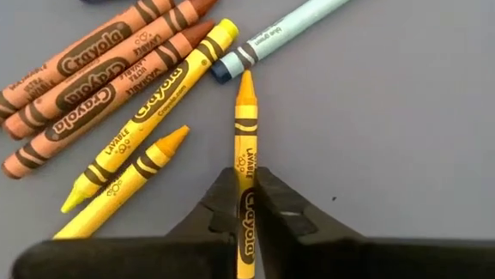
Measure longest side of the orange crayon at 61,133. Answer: 9.2 centimetres
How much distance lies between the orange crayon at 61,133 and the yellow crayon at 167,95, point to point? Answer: 4.0 centimetres
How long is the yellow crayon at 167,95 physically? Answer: 9.2 centimetres
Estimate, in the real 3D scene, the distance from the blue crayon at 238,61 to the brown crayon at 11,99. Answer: 8.2 centimetres
